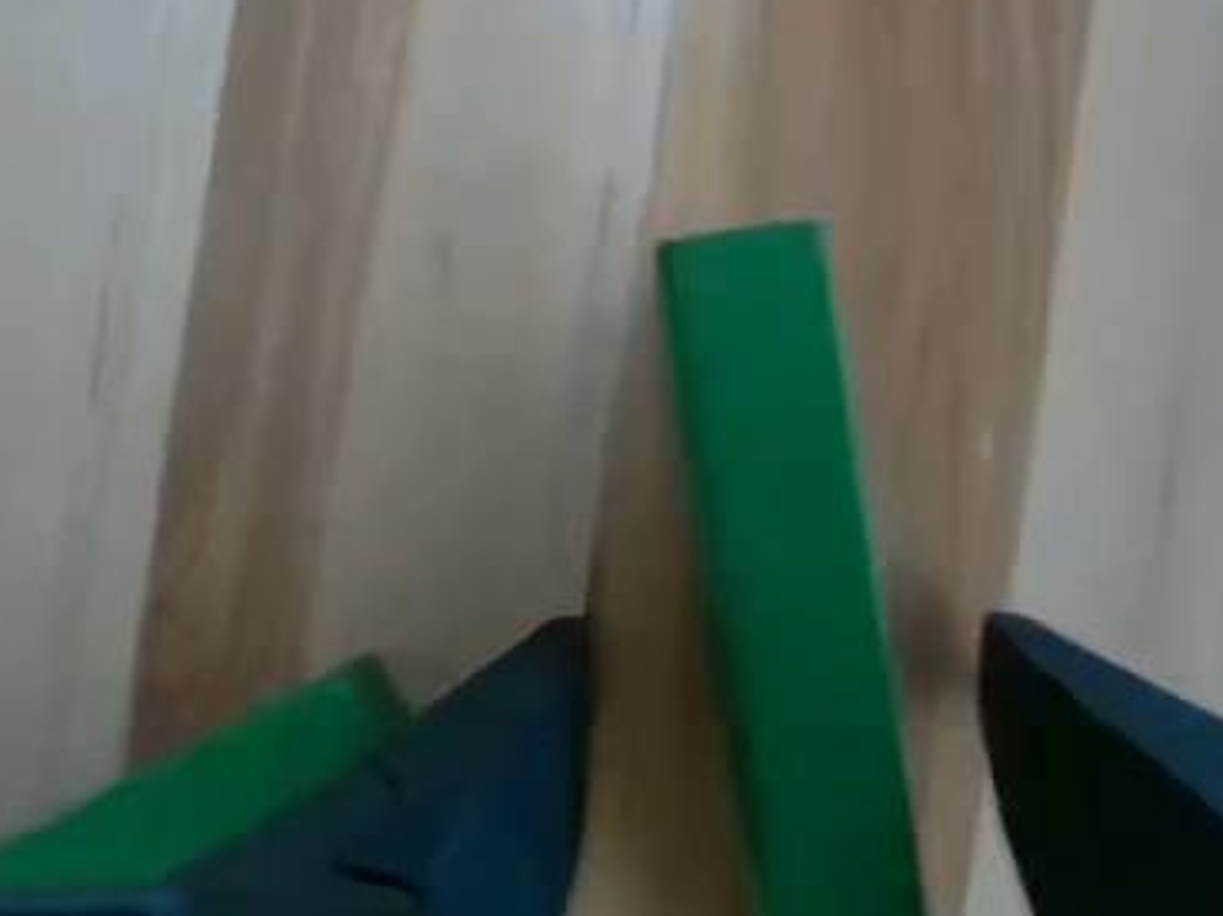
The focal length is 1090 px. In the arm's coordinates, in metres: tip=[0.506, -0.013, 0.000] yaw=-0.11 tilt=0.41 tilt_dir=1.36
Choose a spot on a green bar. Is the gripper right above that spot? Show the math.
Green bar: at (771, 541)
Spot straight below the gripper: (798, 662)
Offset right in the picture ~ -0.004 m
Offset up in the picture ~ 0.013 m
Picture right, in the arm's axes = (cos(yaw), sin(yaw)) = (cos(-0.11), sin(-0.11)) = (0.994, -0.110)
Picture up, in the arm's axes = (-sin(yaw), cos(yaw)) = (0.110, 0.994)
Move = offset right * picture right + offset up * picture up = -0.004 * (0.994, -0.110) + 0.013 * (0.110, 0.994) = (-0.003, 0.013) m
Goal = tip + move = (0.506, -0.013) + (-0.003, 0.013) = (0.503, 0.000) m
Length of the move = sqrt((-0.003)**2 + 0.013**2) = 0.013 m
Lined up (within 0.02 m)? 0.013 < 0.02, so yes
